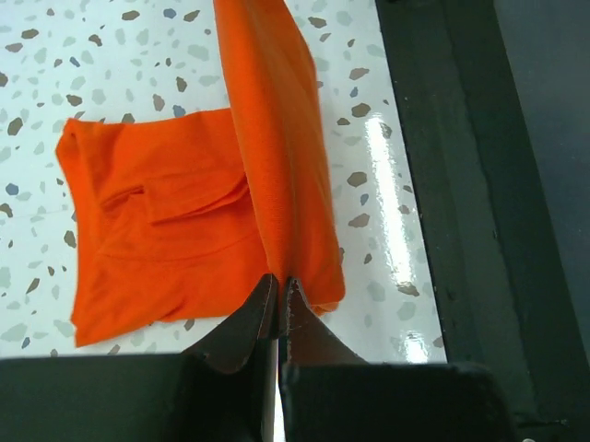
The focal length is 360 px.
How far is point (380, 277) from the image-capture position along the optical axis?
1.065 feet

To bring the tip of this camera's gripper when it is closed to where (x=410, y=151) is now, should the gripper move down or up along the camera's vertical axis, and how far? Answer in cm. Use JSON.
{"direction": "up", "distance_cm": 9.3}

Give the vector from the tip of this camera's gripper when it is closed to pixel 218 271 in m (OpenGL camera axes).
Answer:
(-0.067, -0.019, -0.178)

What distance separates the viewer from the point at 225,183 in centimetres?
33.5

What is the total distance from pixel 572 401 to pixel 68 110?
549mm

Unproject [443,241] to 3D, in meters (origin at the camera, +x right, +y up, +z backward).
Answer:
(0.129, -0.016, -0.323)

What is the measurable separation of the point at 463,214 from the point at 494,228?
0.030 m

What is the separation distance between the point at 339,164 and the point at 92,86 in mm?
282

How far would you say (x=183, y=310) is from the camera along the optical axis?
1.066ft

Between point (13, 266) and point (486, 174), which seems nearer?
point (486, 174)

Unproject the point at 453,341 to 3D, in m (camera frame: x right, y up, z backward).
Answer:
(0.131, -0.101, -0.308)

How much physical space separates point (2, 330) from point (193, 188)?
0.234m

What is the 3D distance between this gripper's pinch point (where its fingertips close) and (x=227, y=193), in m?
0.199

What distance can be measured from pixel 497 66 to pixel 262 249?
0.939ft

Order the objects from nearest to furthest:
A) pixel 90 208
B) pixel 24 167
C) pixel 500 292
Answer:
pixel 500 292
pixel 90 208
pixel 24 167

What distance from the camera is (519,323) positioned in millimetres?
303

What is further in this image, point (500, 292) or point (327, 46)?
point (327, 46)

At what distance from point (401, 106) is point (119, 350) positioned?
35.6 cm

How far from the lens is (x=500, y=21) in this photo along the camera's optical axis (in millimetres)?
352

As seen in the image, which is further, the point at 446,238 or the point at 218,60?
the point at 218,60

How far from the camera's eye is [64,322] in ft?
1.121

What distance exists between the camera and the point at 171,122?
0.355 m

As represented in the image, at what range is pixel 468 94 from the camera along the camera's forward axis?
0.343 metres

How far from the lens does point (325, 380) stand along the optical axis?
32 mm

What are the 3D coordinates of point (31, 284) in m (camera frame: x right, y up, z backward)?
(-0.266, -0.060, -0.352)

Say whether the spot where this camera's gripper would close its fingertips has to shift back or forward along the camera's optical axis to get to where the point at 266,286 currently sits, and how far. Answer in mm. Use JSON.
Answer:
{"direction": "back", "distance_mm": 21}

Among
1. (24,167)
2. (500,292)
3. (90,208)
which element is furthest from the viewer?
(24,167)
